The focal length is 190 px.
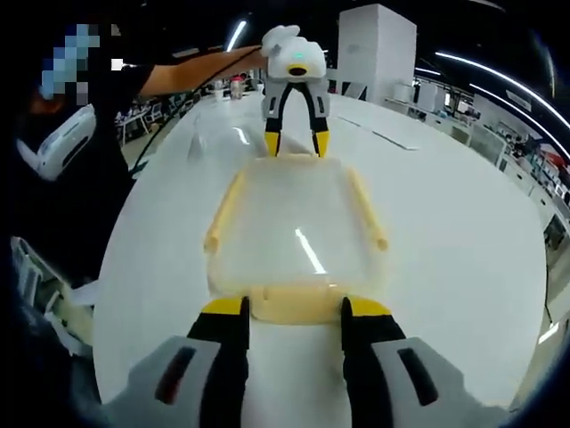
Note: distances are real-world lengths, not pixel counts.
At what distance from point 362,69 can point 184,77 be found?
3.255 meters

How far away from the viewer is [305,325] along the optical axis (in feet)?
0.368

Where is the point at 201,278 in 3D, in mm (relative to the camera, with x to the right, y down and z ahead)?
(-77, 50, 136)

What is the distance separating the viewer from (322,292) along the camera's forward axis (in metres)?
0.126

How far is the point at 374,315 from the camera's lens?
0.264ft

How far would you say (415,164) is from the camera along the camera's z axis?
31.6 cm

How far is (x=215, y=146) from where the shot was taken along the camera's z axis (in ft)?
1.183

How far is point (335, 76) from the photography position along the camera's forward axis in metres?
2.937

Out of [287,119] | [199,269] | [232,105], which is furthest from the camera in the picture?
[232,105]

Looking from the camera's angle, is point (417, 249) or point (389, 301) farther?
point (417, 249)

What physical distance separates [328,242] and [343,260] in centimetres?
2.3

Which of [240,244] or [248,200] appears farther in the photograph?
[248,200]

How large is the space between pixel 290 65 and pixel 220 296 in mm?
255

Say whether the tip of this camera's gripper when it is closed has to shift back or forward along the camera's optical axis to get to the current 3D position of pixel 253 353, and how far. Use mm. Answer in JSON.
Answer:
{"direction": "back", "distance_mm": 32}

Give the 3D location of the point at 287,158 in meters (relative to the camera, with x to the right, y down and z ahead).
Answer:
(-0.012, -0.093, 0.283)

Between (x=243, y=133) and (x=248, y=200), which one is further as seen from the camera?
(x=243, y=133)

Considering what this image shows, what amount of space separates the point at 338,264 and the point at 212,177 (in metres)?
0.215

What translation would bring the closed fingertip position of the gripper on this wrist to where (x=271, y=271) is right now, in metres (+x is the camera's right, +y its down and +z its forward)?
(-0.030, -0.013, 0.017)

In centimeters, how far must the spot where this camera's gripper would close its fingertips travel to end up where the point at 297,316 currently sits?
1.9

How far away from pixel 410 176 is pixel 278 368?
0.324 m

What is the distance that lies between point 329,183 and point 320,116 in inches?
4.17

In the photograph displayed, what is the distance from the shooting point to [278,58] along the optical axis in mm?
169

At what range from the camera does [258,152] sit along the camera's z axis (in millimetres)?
320

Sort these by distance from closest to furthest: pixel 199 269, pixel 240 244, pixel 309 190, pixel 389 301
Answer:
pixel 389 301 < pixel 199 269 < pixel 240 244 < pixel 309 190

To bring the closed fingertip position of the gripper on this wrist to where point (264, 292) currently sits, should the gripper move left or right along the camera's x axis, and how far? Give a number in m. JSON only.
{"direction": "left", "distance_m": 0.033}

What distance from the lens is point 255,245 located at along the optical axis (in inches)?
6.43

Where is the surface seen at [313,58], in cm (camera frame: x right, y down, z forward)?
(2.3, -19.5, 16.8)
